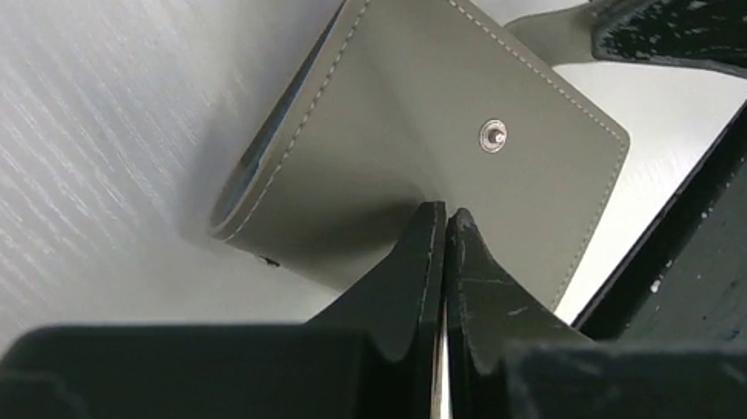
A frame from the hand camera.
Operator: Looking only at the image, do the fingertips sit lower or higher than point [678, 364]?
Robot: higher
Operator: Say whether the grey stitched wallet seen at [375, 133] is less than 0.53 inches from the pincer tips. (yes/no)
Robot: no
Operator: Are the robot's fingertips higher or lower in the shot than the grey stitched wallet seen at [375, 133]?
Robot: lower
